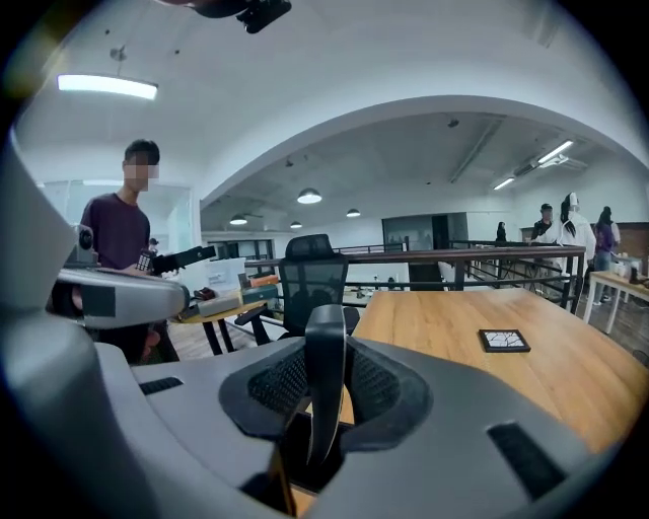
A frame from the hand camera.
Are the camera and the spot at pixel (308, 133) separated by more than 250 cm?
no
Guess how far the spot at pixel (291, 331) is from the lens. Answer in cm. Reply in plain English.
It's about 109.9 cm away.
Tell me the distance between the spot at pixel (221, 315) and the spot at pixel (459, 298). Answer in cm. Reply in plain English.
My estimate is 138.6 cm.
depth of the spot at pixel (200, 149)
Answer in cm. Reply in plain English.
It's roughly 196.8 cm from the lens.
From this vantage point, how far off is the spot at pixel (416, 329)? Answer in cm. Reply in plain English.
Roughly 49.4 cm from the viewpoint.
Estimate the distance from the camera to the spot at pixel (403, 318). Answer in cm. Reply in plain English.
About 59.4 cm.
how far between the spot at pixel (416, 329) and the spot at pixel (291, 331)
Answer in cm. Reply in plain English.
Around 90.5 cm, point to point.
